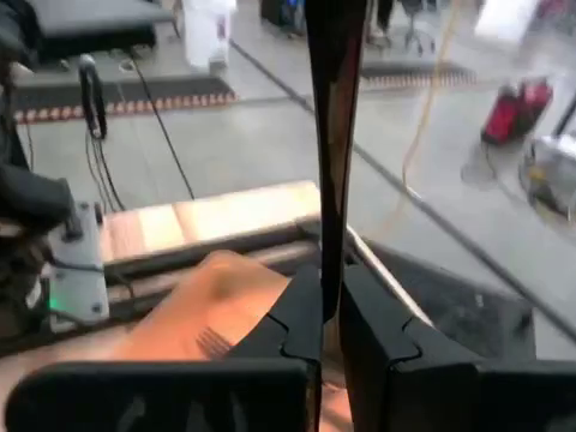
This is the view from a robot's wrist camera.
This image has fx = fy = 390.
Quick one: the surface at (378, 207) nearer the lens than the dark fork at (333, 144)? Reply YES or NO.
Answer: NO
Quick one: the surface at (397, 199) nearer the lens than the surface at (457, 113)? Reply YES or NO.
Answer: YES
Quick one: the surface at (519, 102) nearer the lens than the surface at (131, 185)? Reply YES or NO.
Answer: NO
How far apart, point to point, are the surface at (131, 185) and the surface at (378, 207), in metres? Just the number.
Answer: 1.35
